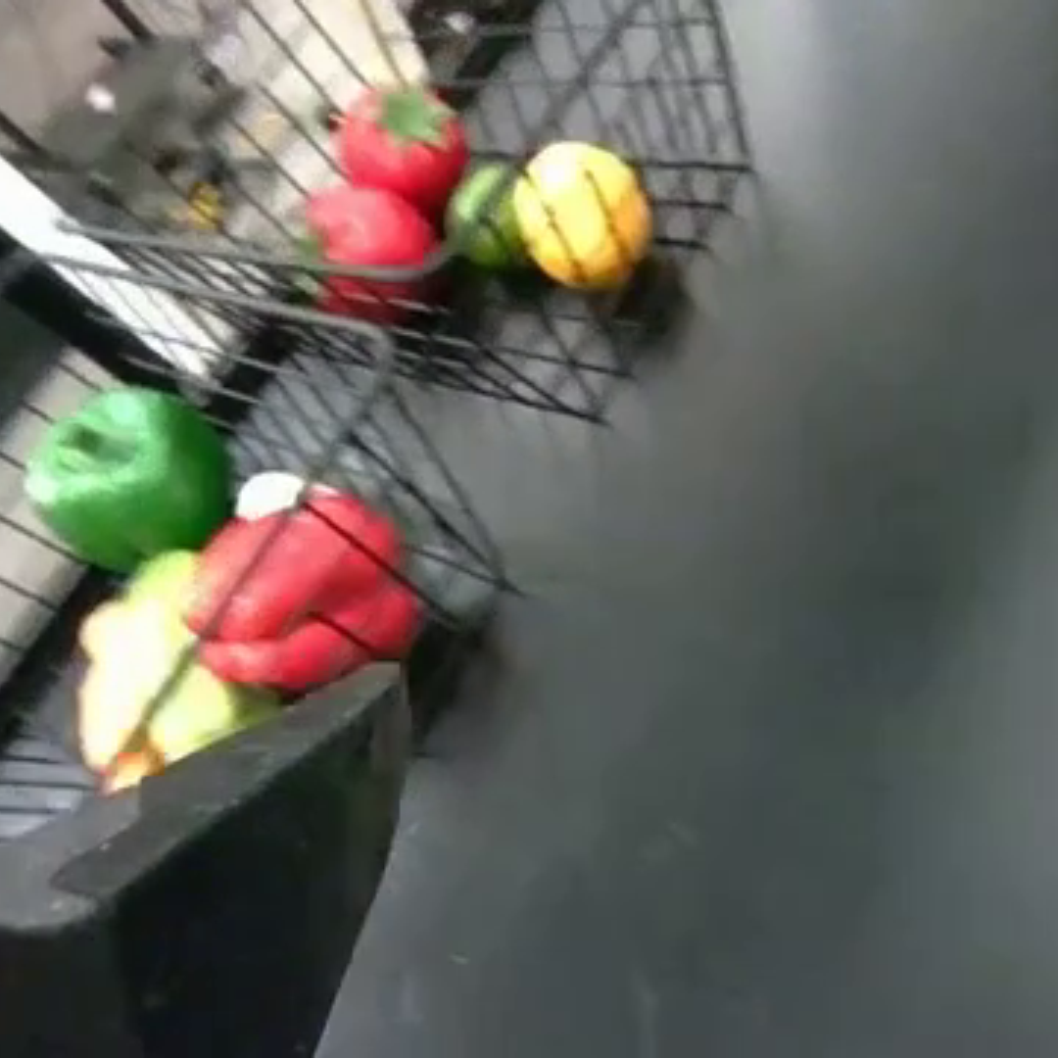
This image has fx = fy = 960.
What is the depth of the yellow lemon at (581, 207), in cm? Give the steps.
Real size: about 6.8 cm
Endpoints: (565, 141), (601, 287)
Size in pixels = sqrt((601 - 565)^2 + (287 - 141)^2) = 150 px
Distance = focal length * real size / size in pixels = 960 * 6.8 / 150 = 43.5 cm
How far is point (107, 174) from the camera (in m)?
2.830
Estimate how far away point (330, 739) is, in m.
0.086
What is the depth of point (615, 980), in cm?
29.1
